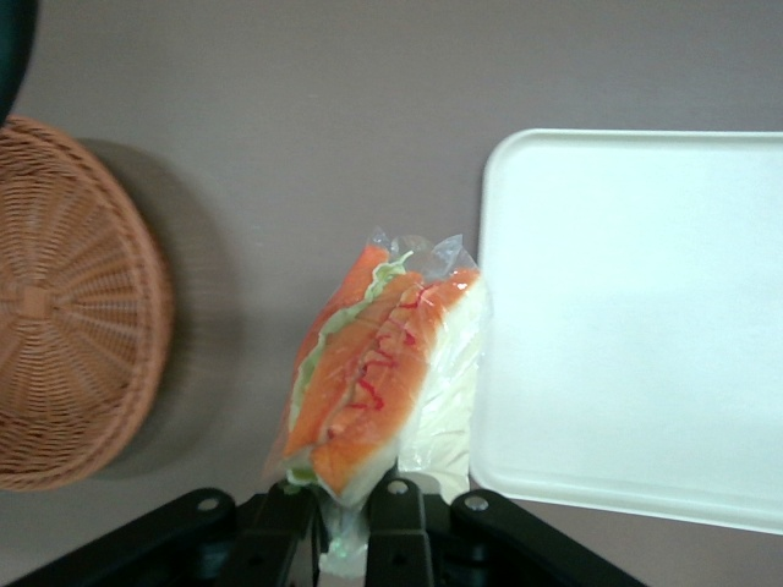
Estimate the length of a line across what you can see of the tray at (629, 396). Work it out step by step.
True size ≈ 26.9 cm
Opposite edges: (626, 511), (632, 132)
Size in the image = √((632 - 626)² + (511 - 132)²) = 379 px
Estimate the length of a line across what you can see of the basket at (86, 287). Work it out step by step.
True size ≈ 24.2 cm
Opposite edges: (86, 151), (86, 476)
Size in the image = 476 - 151 = 325 px
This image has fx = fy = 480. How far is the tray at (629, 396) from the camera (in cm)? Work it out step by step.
Depth = focal length · true size / size in the image = 480 · 26.9 / 379 = 34.1 cm
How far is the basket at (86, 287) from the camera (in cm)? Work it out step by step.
Depth = focal length · true size / size in the image = 480 · 24.2 / 325 = 35.7 cm
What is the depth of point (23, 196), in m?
0.393
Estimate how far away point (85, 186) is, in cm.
38.1
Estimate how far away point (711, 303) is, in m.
0.321
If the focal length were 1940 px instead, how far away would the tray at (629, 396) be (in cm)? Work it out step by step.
Depth = focal length · true size / size in the image = 1940 · 26.9 / 379 = 137.7 cm
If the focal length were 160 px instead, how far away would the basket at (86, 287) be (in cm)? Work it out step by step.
Depth = focal length · true size / size in the image = 160 · 24.2 / 325 = 11.9 cm
